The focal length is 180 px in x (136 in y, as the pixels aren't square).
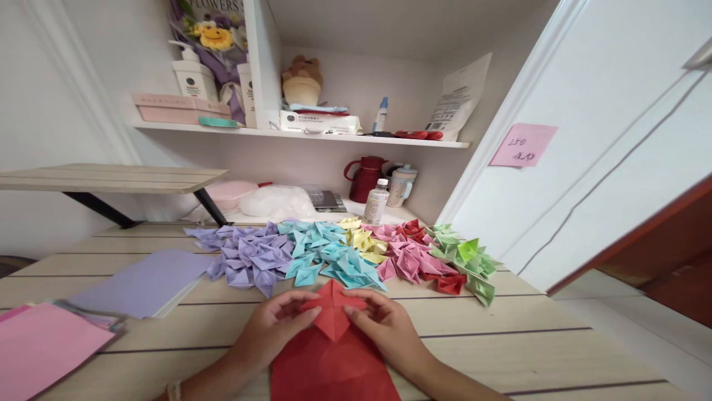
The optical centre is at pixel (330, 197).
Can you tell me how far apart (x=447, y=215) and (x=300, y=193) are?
20.43 inches

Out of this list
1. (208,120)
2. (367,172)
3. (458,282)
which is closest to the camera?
(458,282)

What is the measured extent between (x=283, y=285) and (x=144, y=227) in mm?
502

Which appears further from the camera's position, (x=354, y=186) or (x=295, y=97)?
(x=354, y=186)

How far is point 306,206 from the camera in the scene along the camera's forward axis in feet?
2.04

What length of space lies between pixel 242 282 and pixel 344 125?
632 millimetres

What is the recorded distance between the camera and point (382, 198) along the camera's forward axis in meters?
0.55

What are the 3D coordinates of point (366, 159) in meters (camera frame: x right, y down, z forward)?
(0.153, -0.212, 0.747)

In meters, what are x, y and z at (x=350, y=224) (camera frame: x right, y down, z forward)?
(0.056, 0.102, 0.505)

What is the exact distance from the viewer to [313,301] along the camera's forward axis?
0.848ft

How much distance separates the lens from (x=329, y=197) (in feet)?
2.66

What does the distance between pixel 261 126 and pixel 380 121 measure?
420mm

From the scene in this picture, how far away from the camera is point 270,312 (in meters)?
0.23

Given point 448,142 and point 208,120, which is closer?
point 208,120

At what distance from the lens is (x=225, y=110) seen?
481 millimetres

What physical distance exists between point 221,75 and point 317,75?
292mm

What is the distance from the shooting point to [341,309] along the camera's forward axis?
250 mm

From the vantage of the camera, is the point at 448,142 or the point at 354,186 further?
the point at 354,186

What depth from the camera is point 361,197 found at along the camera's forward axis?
2.566 ft

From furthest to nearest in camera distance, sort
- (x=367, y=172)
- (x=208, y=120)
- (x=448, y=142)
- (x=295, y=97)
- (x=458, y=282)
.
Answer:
(x=367, y=172)
(x=295, y=97)
(x=448, y=142)
(x=208, y=120)
(x=458, y=282)

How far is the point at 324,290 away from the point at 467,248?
1.118 ft

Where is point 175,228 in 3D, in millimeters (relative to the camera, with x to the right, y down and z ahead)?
(-458, 123, 518)

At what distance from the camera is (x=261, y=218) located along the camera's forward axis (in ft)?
1.98
